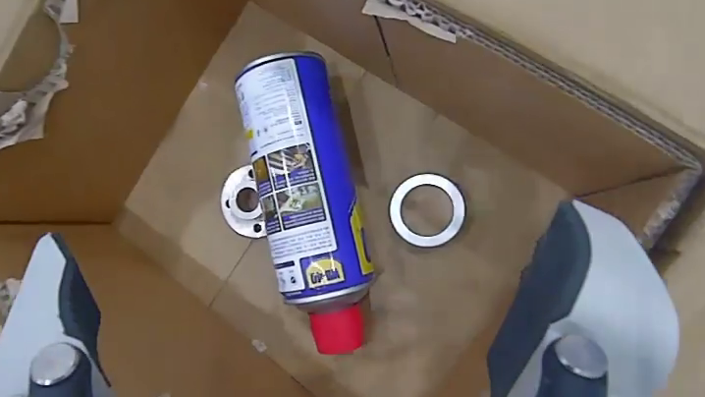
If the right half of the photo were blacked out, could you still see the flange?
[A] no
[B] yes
B
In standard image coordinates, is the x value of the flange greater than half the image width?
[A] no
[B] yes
A
